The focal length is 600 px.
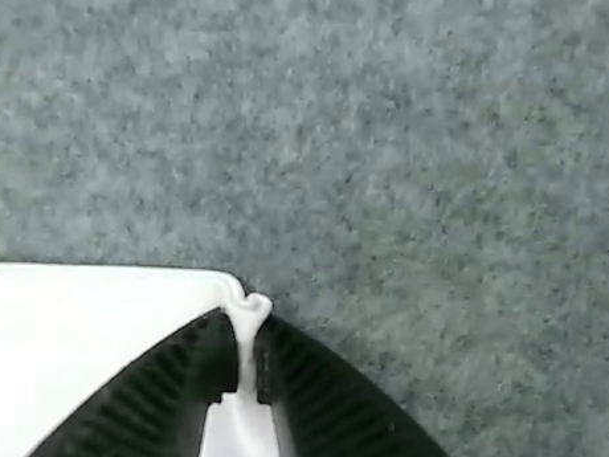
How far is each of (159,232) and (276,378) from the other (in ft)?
0.120

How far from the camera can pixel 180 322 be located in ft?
0.390

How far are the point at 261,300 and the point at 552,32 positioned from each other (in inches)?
3.07

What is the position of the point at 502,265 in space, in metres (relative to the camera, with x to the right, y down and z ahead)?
(0.042, 0.008, 0.130)

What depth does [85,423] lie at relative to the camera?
0.092 metres

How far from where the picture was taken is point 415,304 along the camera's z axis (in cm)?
12.9

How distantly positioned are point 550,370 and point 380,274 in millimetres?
46

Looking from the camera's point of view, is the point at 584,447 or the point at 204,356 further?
the point at 584,447

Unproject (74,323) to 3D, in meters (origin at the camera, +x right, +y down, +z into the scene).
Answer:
(-0.045, 0.019, 0.115)

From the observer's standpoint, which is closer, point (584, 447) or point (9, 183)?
point (9, 183)

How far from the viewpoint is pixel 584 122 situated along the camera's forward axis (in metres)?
0.126

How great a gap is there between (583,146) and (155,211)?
0.088 m

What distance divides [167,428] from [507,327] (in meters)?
0.078

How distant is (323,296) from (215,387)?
2.9 centimetres

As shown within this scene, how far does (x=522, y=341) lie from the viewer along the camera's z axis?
134mm

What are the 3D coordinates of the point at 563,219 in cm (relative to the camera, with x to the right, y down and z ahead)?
(5.5, -0.2, 13.0)

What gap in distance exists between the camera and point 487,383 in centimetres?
13.5

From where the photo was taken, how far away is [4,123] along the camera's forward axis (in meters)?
0.110

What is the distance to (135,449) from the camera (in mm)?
88

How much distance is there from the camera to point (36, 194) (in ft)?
0.370
